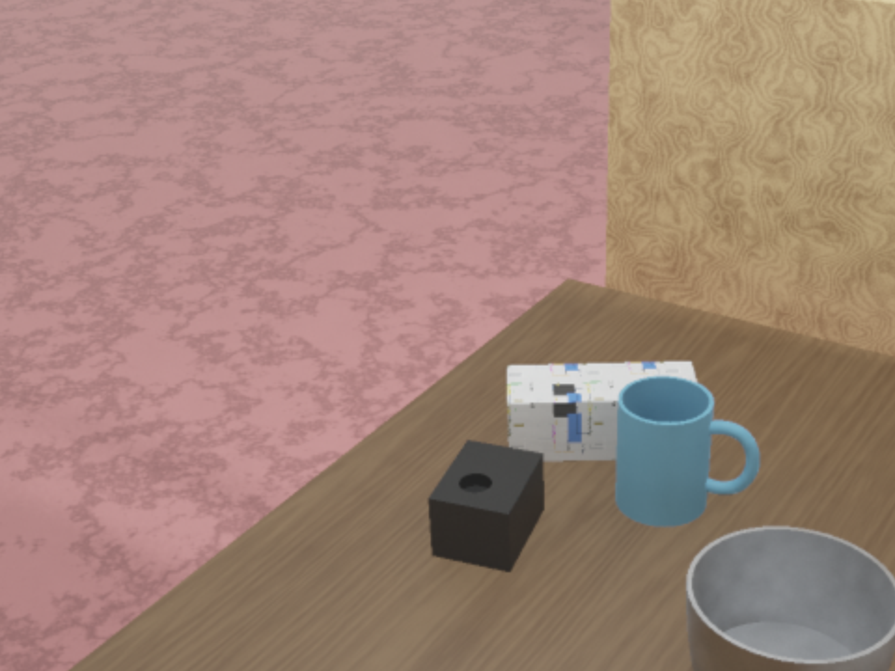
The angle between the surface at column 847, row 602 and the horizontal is 83 deg.
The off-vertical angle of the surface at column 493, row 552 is 0 deg.
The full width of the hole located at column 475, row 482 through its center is 2.4 cm.
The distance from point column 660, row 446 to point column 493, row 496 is 12.6 cm.
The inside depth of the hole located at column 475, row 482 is 1.1 cm.
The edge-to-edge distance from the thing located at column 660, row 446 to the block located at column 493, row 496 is 5.5 cm.
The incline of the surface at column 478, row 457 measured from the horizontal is 0 deg.
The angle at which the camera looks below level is 28 deg.
